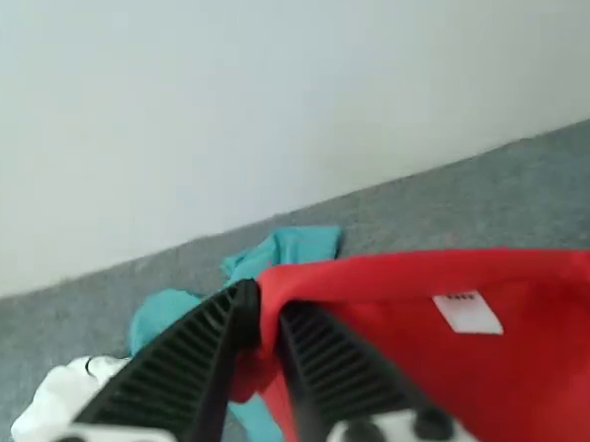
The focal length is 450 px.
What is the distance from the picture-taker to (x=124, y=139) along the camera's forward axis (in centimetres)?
45.7

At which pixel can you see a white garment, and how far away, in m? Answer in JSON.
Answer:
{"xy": [54, 400], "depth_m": 0.386}

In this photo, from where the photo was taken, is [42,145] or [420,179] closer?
[42,145]

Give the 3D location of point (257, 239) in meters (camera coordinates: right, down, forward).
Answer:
(-0.047, 0.023, 0.549)

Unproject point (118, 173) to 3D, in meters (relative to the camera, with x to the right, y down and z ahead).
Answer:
(-0.193, -0.052, 0.483)

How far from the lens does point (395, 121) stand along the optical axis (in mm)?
513

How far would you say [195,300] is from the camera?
47.1cm

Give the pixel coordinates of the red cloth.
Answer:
[464,376]

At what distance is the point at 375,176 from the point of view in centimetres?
56.3

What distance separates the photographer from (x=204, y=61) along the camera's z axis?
41.7 centimetres

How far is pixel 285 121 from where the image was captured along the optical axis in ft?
1.580

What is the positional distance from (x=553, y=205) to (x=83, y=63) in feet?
1.628

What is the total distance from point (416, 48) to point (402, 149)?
0.124 meters

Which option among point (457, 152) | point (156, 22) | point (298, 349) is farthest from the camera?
point (457, 152)

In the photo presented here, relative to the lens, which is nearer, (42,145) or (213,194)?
(42,145)

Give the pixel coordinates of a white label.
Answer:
(466, 313)

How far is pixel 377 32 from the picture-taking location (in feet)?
1.427

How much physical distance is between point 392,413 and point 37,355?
21.06 inches

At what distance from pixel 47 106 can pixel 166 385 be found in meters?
0.412

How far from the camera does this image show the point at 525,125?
1.827 feet
